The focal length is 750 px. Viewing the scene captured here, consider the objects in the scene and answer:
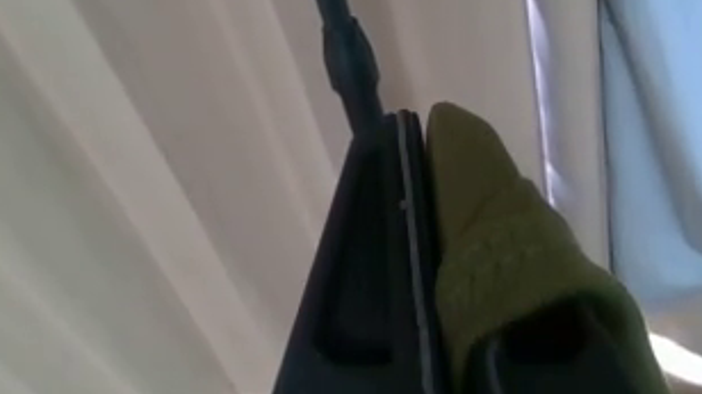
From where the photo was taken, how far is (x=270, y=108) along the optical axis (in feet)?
2.655

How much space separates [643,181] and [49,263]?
2.355 feet

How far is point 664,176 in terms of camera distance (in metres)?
0.791

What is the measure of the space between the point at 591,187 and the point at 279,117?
37.0 centimetres

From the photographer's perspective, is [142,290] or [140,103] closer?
[140,103]

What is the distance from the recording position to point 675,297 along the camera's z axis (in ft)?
3.124

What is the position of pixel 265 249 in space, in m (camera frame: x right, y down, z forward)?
(-0.109, 0.066, 0.964)

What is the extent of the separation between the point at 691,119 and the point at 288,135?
414 millimetres

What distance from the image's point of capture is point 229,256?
0.947 meters

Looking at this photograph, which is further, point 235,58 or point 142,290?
point 142,290

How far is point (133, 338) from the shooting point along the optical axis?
1.063 metres

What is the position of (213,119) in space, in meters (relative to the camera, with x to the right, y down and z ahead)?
(-0.150, -0.085, 0.813)

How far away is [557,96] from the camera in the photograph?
77.4cm

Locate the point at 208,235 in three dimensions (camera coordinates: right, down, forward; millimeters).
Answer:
(-173, 46, 915)

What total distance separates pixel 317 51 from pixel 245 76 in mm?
94

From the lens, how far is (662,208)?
82.9cm

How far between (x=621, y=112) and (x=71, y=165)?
0.602 m

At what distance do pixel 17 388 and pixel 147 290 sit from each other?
0.315m

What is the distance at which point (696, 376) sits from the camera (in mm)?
1149

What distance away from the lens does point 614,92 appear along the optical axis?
0.763 meters
